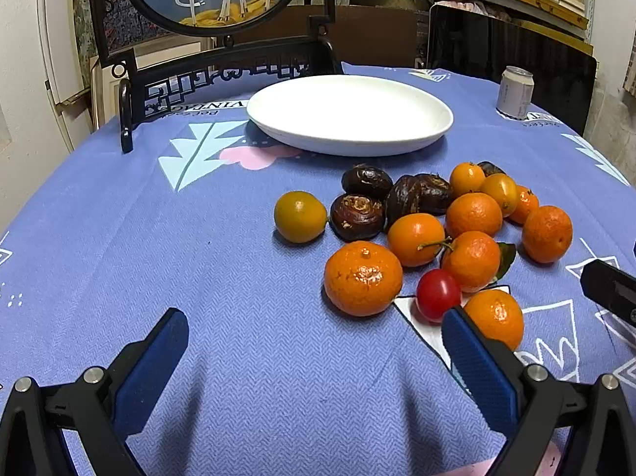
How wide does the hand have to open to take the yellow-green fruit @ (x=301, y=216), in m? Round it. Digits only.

0.04

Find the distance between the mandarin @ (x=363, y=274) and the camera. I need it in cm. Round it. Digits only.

16

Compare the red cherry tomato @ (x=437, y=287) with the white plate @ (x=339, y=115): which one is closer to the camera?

red cherry tomato

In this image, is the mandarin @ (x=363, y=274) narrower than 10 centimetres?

yes

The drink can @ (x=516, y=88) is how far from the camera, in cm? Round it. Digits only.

41

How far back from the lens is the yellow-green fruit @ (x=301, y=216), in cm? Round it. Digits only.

20

